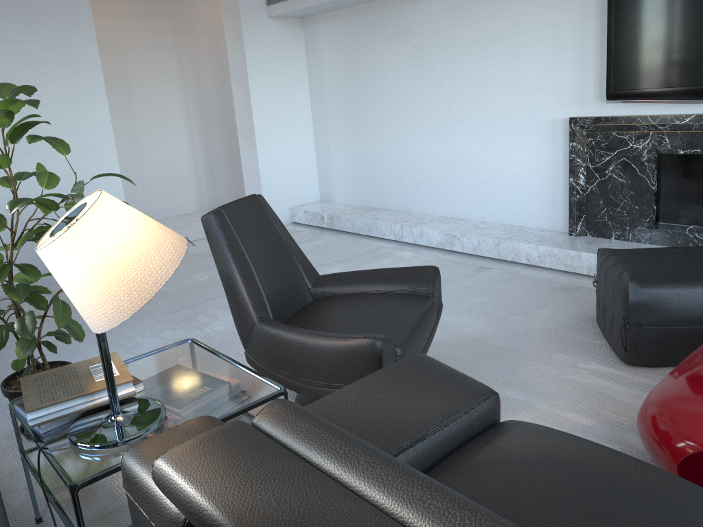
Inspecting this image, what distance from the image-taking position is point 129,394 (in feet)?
5.51

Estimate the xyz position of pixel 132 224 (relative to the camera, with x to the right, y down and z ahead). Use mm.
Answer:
(-516, -36, 1437)

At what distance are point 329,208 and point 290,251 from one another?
306cm

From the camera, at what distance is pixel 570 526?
45.8 inches

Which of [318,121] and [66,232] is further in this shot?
[318,121]

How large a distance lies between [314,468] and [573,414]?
1.47 m

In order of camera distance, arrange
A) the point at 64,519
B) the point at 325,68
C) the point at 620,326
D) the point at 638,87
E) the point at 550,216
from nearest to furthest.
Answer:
the point at 64,519, the point at 620,326, the point at 638,87, the point at 550,216, the point at 325,68

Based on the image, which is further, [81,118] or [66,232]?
[81,118]

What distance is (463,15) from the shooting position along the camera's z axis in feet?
14.2

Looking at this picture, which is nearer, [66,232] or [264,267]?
[66,232]

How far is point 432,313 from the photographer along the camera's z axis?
95.2 inches

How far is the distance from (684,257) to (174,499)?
2.42 m

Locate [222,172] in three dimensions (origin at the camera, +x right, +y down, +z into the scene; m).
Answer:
(-1.51, -0.78, 7.12)

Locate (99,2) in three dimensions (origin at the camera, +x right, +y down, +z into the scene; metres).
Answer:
(-2.48, -2.33, 6.00)

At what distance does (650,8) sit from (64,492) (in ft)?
11.4

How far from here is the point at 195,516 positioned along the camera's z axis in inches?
37.5

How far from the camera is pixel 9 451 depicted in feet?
7.46

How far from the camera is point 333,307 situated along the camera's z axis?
246 cm

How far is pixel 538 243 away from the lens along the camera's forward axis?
3.87m

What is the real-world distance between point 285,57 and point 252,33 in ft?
1.28

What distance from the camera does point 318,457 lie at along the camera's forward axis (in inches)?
40.7

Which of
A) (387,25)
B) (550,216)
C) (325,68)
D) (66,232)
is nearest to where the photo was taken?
(66,232)

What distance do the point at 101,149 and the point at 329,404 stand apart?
3761 mm
